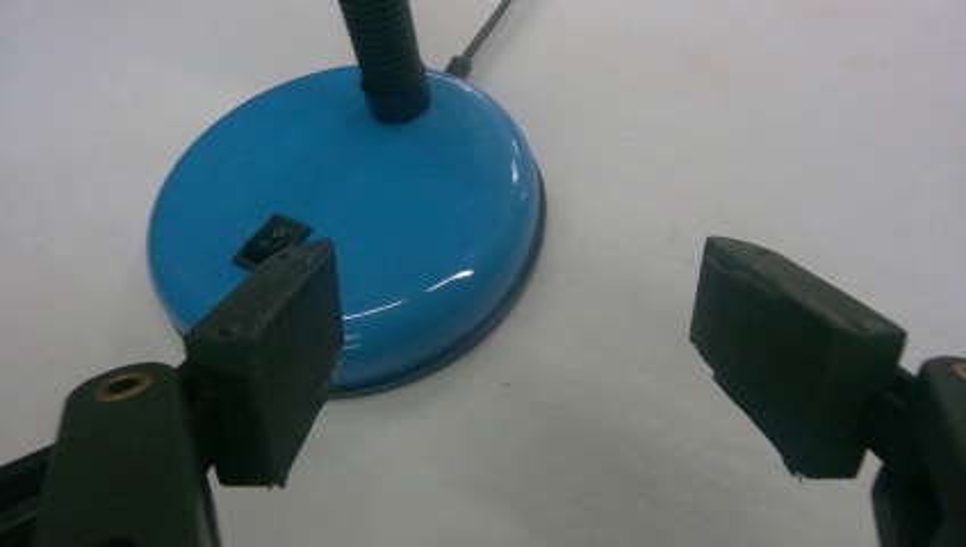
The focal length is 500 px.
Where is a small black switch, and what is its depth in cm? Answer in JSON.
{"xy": [283, 233], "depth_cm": 15.6}
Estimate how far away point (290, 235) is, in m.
0.156
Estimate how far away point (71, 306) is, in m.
0.179
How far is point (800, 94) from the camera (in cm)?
21.3
